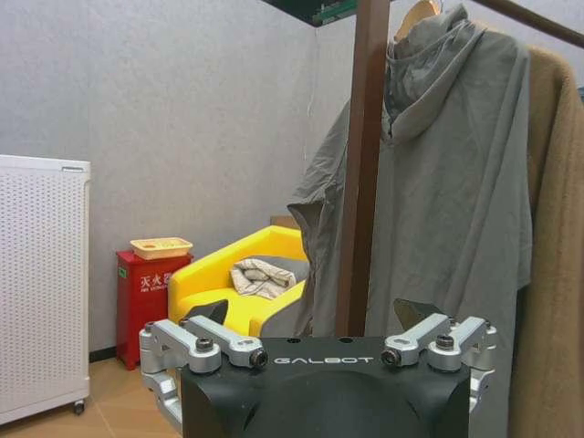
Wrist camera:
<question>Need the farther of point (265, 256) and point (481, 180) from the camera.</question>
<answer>point (265, 256)</answer>
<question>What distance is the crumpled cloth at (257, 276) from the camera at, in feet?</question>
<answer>6.4</answer>
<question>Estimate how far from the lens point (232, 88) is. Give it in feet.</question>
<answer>7.4</answer>
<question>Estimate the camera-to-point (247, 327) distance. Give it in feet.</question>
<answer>5.1</answer>
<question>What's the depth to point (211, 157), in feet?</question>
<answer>7.3</answer>
